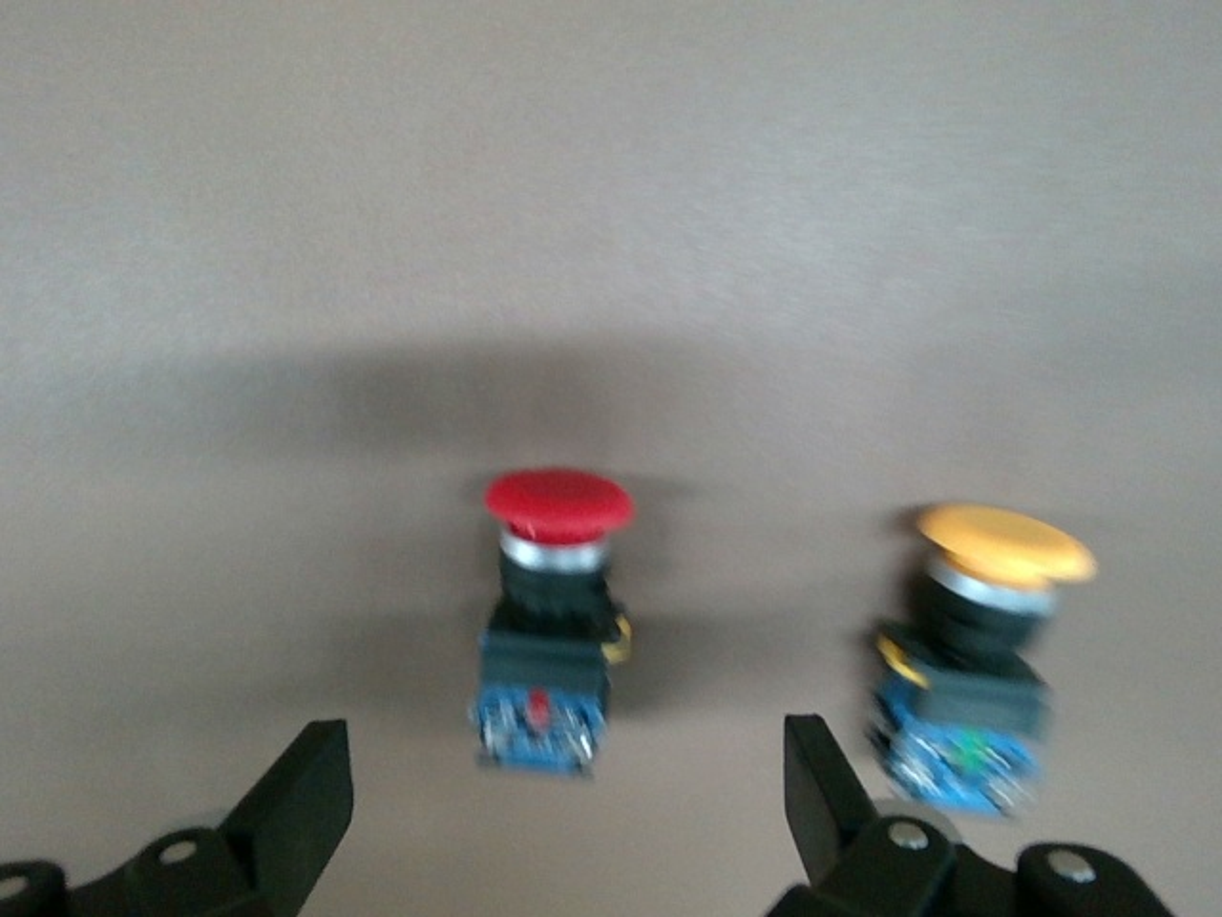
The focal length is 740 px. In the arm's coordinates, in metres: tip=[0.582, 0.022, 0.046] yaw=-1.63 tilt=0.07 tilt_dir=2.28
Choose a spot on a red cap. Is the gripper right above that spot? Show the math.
Red cap: at (558, 507)
Going straight down, the gripper lands at: (577, 680)
Gap right in the picture: about -0.004 m
Gap up in the picture: about 0.045 m
Picture right, in the arm's axes = (cos(yaw), sin(yaw)) = (cos(-1.63), sin(-1.63)) = (-0.059, -0.998)
Picture up, in the arm's axes = (-sin(yaw), cos(yaw)) = (0.998, -0.059)
Move = gap right * picture right + gap up * picture up = -0.004 * (-0.059, -0.998) + 0.045 * (0.998, -0.059) = (0.045, 0.001) m
Target = tip + move = (0.582, 0.022) + (0.045, 0.001) = (0.627, 0.023) m
Distance to move = sqrt(0.045^2 + 0.001^2) = 0.045 m
Lined up (within 0.02 m)? 0.045 >= 0.02, so no
